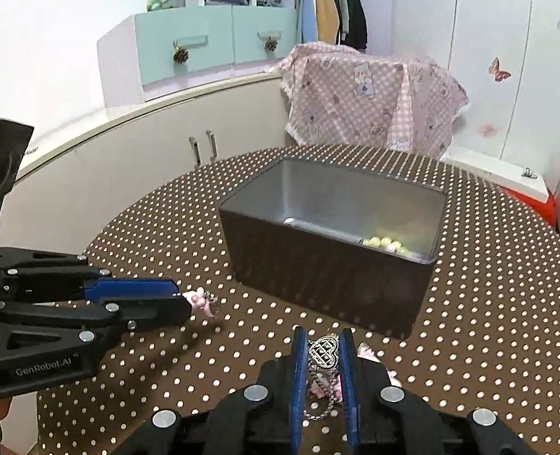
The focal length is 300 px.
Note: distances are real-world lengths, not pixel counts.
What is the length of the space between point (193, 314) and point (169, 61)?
872mm

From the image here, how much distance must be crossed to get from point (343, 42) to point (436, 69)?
0.482m

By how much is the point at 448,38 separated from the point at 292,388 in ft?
5.668

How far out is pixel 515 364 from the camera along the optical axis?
139mm

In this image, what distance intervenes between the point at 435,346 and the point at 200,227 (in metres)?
0.241

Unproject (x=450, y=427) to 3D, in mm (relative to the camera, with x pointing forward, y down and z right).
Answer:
(53, 49, 41)

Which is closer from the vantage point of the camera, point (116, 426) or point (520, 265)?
point (116, 426)

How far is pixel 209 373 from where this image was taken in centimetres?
16.7

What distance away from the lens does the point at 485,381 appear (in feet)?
0.444

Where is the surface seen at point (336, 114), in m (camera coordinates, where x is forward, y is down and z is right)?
(1.057, -0.427, 0.198)

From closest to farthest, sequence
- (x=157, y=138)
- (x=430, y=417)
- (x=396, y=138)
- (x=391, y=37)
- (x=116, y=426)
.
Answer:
1. (x=430, y=417)
2. (x=116, y=426)
3. (x=157, y=138)
4. (x=396, y=138)
5. (x=391, y=37)

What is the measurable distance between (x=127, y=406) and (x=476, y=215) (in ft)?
1.224

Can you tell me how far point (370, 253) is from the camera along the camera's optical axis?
0.495 feet

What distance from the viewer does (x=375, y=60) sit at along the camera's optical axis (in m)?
0.871

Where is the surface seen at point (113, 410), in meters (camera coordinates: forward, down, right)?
(0.144, 0.110, -0.113)

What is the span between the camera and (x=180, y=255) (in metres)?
0.266

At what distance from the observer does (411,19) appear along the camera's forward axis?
47.82 inches

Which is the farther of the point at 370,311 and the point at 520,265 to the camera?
the point at 520,265

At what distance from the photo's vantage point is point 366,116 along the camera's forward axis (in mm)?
977

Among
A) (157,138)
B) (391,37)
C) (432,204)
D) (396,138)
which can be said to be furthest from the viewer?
(391,37)

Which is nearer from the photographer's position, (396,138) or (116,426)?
(116,426)

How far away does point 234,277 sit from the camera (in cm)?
23.7

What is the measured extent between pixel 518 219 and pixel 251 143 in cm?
92.1
